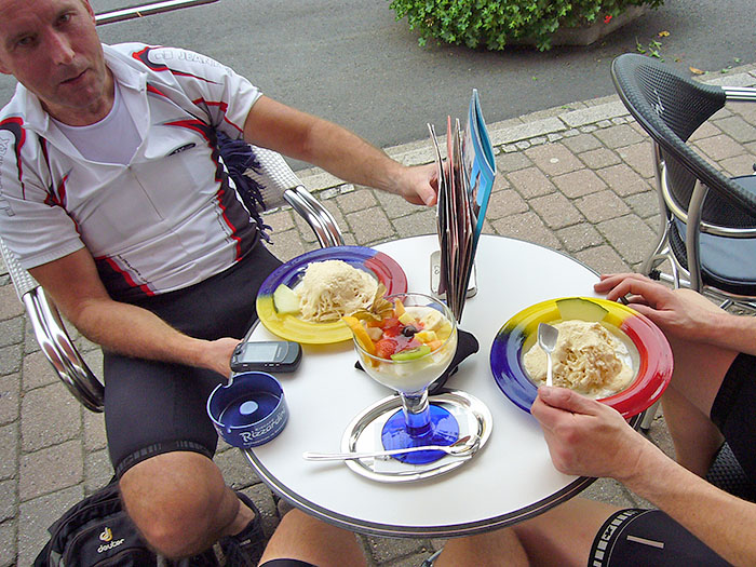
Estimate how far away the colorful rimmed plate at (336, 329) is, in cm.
98.8
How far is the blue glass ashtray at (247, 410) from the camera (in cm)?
83.3
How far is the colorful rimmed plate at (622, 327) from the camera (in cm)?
83.1
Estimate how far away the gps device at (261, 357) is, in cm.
94.7
